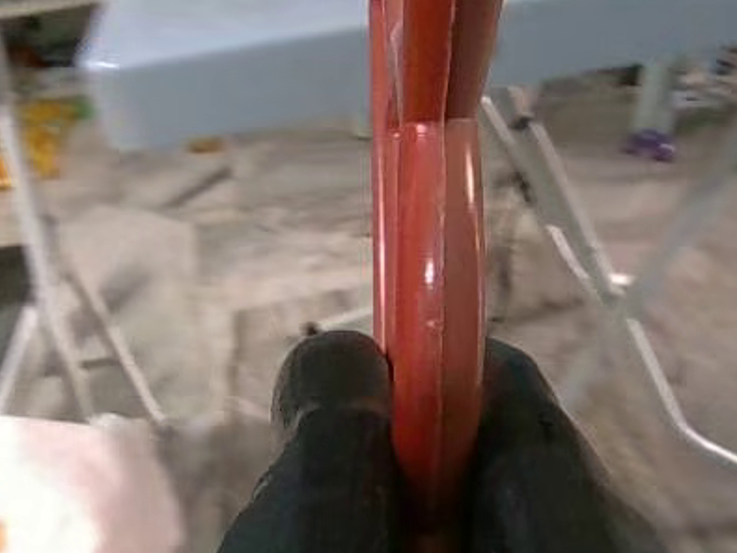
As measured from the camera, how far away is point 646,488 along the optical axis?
99.4cm

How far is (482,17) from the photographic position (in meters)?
0.069

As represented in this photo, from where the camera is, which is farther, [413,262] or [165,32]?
[165,32]

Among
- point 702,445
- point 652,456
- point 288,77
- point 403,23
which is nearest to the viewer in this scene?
point 403,23

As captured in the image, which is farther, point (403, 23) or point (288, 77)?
point (288, 77)

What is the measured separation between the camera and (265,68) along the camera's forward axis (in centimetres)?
33.1

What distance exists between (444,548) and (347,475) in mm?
13

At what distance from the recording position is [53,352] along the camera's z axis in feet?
2.537

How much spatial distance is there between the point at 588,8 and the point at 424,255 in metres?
0.306

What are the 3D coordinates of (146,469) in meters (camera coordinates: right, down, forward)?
(-0.112, 0.098, 0.375)

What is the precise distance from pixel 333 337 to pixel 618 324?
0.699 metres

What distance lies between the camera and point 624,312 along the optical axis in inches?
28.92

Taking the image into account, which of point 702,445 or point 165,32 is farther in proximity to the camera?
point 702,445

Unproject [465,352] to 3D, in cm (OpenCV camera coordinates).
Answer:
(0.9, 0.7, 6.9)

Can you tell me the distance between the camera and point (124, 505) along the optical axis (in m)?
0.340

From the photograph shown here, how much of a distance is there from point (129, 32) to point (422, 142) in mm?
331

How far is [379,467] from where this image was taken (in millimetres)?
66

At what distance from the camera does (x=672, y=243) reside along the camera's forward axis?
0.700 meters

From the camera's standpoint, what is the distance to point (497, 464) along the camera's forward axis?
0.217 feet

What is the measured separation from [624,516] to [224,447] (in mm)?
1107

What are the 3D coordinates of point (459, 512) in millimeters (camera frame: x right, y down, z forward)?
(9, 22, 69)

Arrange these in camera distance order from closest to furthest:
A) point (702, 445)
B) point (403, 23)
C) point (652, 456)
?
point (403, 23) → point (702, 445) → point (652, 456)
